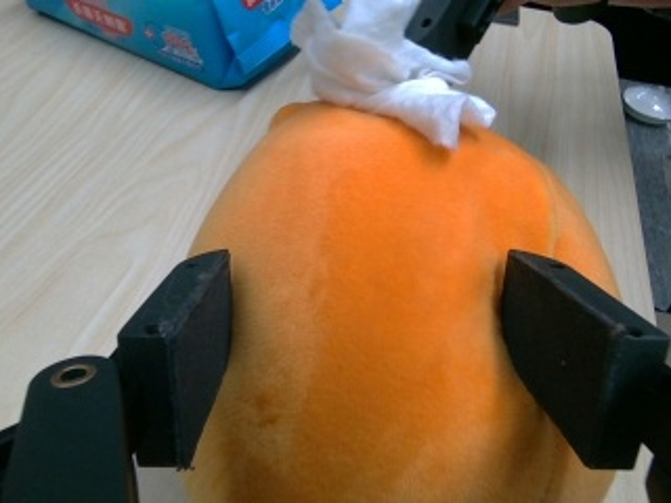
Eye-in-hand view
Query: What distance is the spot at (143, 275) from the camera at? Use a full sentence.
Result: The camera sees the spot at (143, 275) at a depth of 7.9 inches.
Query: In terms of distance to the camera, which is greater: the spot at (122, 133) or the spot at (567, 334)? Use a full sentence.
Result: In this photo, of the spot at (122, 133) and the spot at (567, 334), the more distant one is the spot at (122, 133).
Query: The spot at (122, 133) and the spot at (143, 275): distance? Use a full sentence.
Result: As the crow flies, the spot at (122, 133) to the spot at (143, 275) is 4.1 inches.
